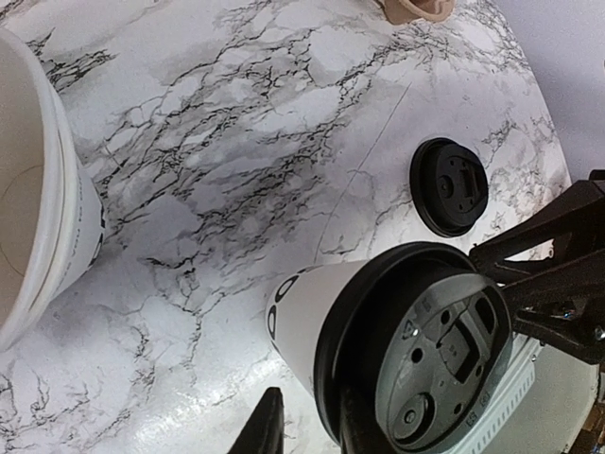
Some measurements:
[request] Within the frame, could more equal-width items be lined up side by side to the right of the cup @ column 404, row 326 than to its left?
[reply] no
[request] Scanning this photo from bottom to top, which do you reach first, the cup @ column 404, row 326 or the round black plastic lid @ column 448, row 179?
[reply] the cup
